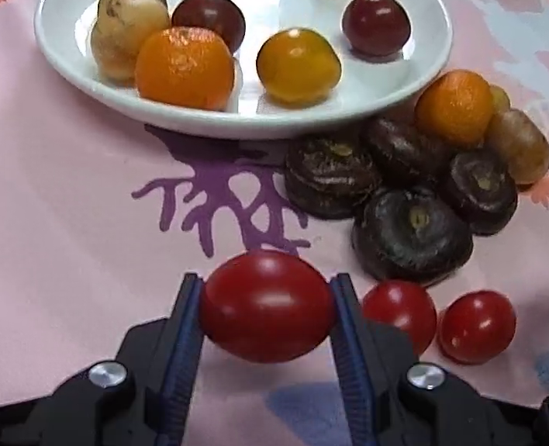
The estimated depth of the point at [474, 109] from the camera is 8 inches.
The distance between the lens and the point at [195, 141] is 9 inches.
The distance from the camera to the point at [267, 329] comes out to 4 inches.
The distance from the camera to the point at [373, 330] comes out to 4 inches.
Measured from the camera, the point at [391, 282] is 7 inches away.
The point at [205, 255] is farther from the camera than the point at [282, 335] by 4 inches.
